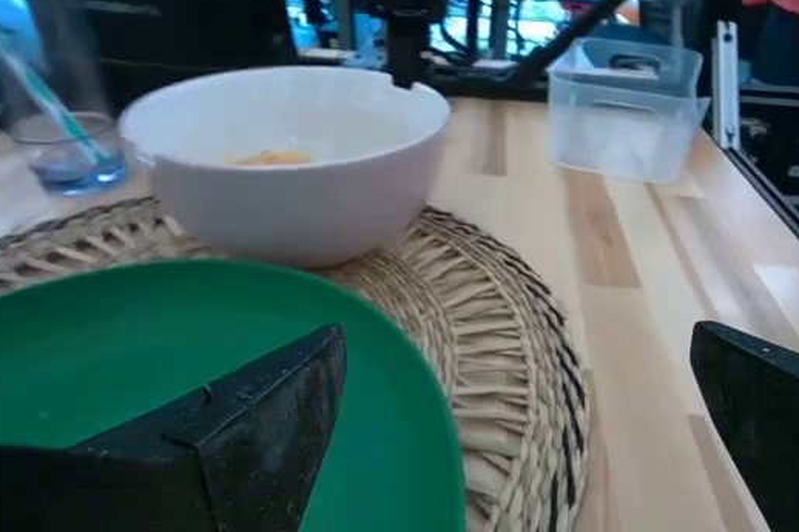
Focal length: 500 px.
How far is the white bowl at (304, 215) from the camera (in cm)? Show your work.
True size ~ 15.3 cm
Opposite edges: (136, 159), (435, 171)
Size in pixels = sqrt((435 - 136)**2 + (171 - 159)**2) = 299 px
Depth = focal length * true size / size in pixels = 500 * 15.3 / 299 = 25.6 cm
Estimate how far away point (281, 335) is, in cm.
25.2
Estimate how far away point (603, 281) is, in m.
0.341
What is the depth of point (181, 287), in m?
0.254
